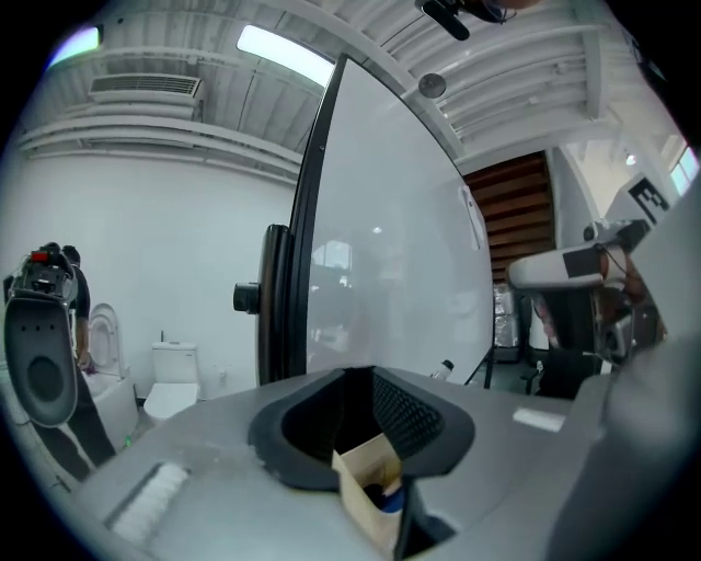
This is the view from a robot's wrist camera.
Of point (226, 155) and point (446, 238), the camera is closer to point (446, 238).
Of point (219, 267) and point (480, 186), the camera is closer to point (219, 267).
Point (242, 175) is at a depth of 5.0 ft.
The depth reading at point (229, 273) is 4.7 ft.
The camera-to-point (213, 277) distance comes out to 4.4 ft.
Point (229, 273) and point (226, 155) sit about 4.4 ft from each other.
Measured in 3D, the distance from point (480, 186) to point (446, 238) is 7.6 ft.
